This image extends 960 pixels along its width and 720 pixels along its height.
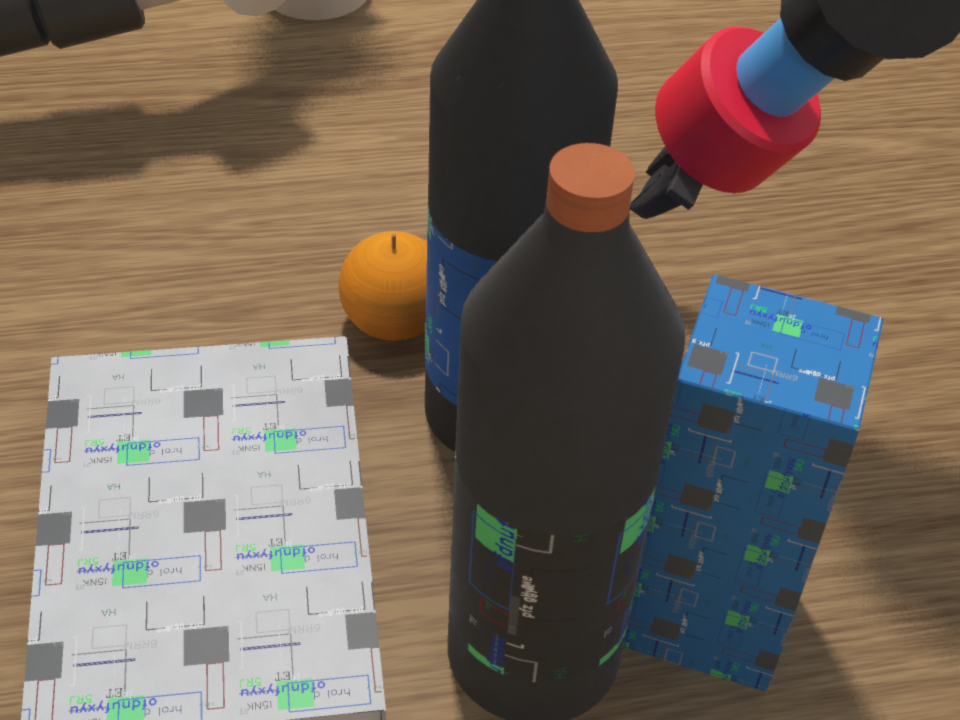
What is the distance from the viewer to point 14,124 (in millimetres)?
1009

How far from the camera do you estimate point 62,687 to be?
2.254 feet

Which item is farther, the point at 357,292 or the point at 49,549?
the point at 357,292

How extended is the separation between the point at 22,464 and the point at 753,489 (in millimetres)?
413

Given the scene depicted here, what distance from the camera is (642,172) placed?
1.000 m

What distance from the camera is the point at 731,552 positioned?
0.657 m

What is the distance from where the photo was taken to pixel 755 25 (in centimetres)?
112.8

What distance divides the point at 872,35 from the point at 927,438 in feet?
0.910

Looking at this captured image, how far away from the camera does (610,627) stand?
2.185 ft

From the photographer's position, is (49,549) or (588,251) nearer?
(588,251)

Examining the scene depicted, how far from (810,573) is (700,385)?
22.9 centimetres

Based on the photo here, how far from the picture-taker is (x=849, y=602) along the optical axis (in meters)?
0.764

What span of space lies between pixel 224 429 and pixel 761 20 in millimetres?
577

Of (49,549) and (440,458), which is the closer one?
(49,549)

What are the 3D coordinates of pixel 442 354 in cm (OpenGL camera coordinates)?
(-2.0, 0.3, -77.6)

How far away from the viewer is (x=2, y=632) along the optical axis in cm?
73.2

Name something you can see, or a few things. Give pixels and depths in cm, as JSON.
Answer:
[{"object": "box", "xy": [748, 476], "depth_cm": 61.8}]

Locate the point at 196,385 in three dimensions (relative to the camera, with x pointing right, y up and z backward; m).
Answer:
(-0.160, -0.014, -0.821)
